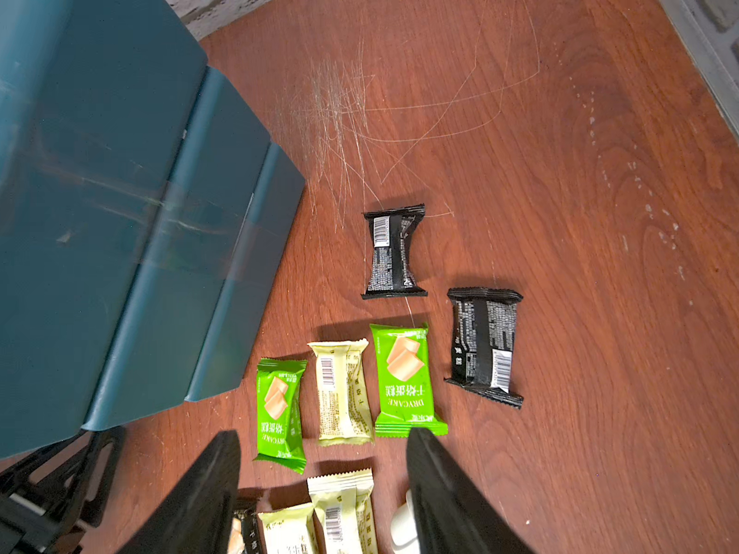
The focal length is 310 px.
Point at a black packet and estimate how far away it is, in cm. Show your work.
Position in the image: (393, 224)
Endpoints: (392, 209), (394, 296)
Span in pixels = sqrt((394 - 392)^2 + (296 - 209)^2) = 87 px
Physical span ≈ 6.9 cm
Distance = focal length * physical span / span in pixels = 310 * 6.9 / 87 = 24.6 cm
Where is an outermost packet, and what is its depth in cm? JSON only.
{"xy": [344, 410], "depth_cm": 24.3}
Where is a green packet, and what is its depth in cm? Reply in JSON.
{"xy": [280, 433], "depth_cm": 25.9}
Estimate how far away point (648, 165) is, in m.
0.229
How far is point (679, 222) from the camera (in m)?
0.218
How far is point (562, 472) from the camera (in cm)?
21.5
